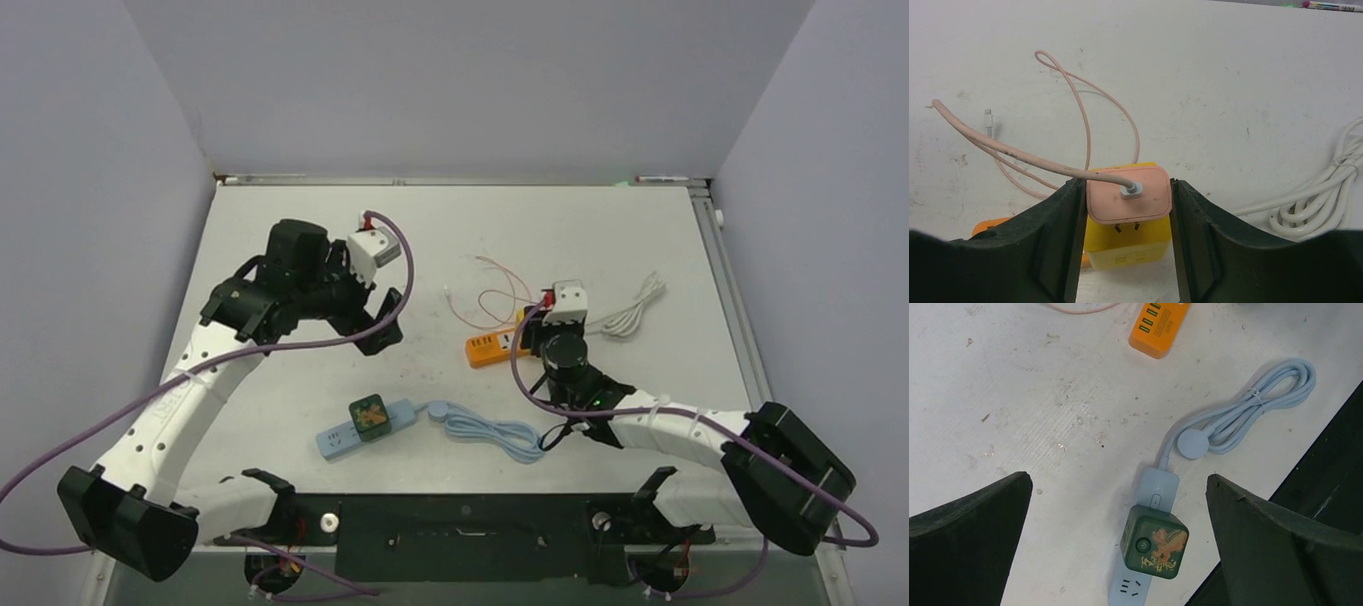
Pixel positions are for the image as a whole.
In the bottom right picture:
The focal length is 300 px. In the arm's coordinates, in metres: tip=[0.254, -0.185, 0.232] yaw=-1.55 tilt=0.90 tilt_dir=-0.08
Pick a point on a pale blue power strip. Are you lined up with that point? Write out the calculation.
Pale blue power strip: pixel (1156, 486)
Where the gripper would land if it went straight down: (1103, 459)
Gap right in the picture ≈ 0.061 m
Gap up in the picture ≈ -0.030 m
Picture right, in the arm's axes = (cos(yaw), sin(yaw)) = (cos(-1.55), sin(-1.55)) = (0.021, -1.000)
Picture up, in the arm's axes = (-sin(yaw), cos(yaw)) = (1.000, 0.021)
Move = gap right × picture right + gap up × picture up = 0.061 × (0.021, -1.000) + (-0.030) × (1.000, 0.021) = (-0.029, -0.062) m
Goal = tip + move = (0.254, -0.185) + (-0.029, -0.062) = (0.225, -0.247) m
Distance to move = √((-0.029)² + (-0.062)²) = 0.068 m
Lined up (within 0.02 m)? 0.068 ≥ 0.02, so no
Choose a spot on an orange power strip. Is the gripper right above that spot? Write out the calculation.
Orange power strip: pixel (1162, 317)
Where the gripper would land if it went straight down: (1103, 459)
Gap right in the picture ≈ 0.065 m
Gap up in the picture ≈ 0.166 m
Picture right, in the arm's axes = (cos(yaw), sin(yaw)) = (cos(-1.55), sin(-1.55)) = (0.021, -1.000)
Picture up, in the arm's axes = (-sin(yaw), cos(yaw)) = (1.000, 0.021)
Move = gap right × picture right + gap up × picture up = 0.065 × (0.021, -1.000) + 0.166 × (1.000, 0.021) = (0.167, -0.062) m
Goal = tip + move = (0.254, -0.185) + (0.167, -0.062) = (0.421, -0.247) m
Distance to move = √(0.167² + (-0.062)²) = 0.178 m
Lined up (within 0.02 m)? 0.178 ≥ 0.02, so no
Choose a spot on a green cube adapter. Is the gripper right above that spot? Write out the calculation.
Green cube adapter: pixel (1154, 540)
Where the gripper would land if it went straight down: (1103, 459)
Gap right in the picture ≈ 0.048 m
Gap up in the picture ≈ -0.076 m
Picture right, in the arm's axes = (cos(yaw), sin(yaw)) = (cos(-1.55), sin(-1.55)) = (0.021, -1.000)
Picture up, in the arm's axes = (-sin(yaw), cos(yaw)) = (1.000, 0.021)
Move = gap right × picture right + gap up × picture up = 0.048 × (0.021, -1.000) + (-0.076) × (1.000, 0.021) = (-0.075, -0.050) m
Goal = tip + move = (0.254, -0.185) + (-0.075, -0.050) = (0.179, -0.235) m
Distance to move = √((-0.075)² + (-0.050)²) = 0.090 m
Lined up (within 0.02 m)? 0.090 ≥ 0.02, so no
